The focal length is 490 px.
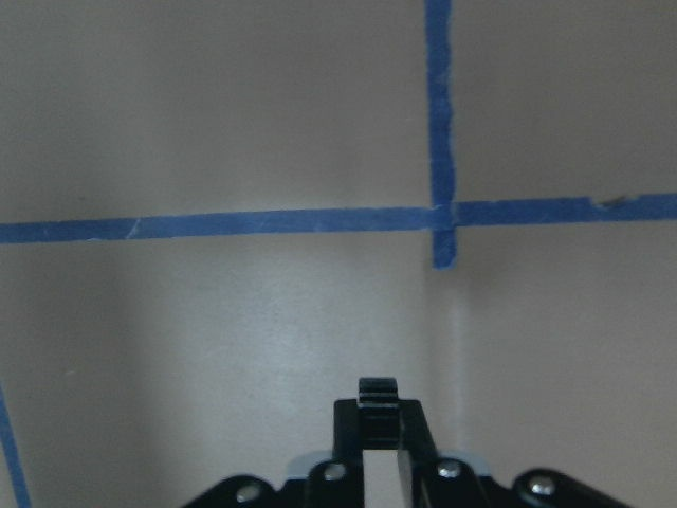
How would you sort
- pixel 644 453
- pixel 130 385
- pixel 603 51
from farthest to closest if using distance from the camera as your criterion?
1. pixel 130 385
2. pixel 644 453
3. pixel 603 51

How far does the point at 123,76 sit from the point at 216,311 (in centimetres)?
11.0

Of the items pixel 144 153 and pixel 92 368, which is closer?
pixel 144 153

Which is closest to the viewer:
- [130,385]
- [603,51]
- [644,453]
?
[603,51]

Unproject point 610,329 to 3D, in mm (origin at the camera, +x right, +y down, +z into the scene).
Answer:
(108, 30, 196)

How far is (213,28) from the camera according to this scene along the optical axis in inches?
7.81

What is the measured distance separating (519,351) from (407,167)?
9.0 cm

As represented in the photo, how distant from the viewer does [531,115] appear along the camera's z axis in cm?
18.3

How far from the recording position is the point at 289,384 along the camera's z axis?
0.23 m

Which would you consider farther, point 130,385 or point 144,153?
point 130,385

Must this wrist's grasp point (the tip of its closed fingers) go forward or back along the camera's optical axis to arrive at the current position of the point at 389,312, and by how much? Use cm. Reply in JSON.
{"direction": "forward", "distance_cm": 5.3}

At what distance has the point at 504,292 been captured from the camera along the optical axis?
20.1 centimetres

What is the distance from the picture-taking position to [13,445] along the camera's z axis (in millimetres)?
276

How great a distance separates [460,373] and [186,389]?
132 millimetres

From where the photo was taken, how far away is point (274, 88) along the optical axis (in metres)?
0.20

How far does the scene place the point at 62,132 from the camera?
22.3cm

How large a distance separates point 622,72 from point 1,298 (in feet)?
0.98

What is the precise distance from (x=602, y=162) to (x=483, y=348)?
0.284 ft

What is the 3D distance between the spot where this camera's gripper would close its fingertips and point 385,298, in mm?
65

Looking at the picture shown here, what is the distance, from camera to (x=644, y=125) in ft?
0.58

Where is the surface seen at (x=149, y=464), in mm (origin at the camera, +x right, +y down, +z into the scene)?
(-101, 111, 259)

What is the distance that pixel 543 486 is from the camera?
103mm

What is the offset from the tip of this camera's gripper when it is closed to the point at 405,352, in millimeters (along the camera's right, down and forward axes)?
(17, -14, 55)

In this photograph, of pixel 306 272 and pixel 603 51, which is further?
pixel 306 272

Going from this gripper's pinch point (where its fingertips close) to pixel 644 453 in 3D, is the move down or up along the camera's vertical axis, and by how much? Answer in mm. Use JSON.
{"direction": "down", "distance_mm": 26}

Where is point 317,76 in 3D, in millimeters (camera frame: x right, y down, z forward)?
(-9, -70, 195)

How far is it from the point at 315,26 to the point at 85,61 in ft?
0.34
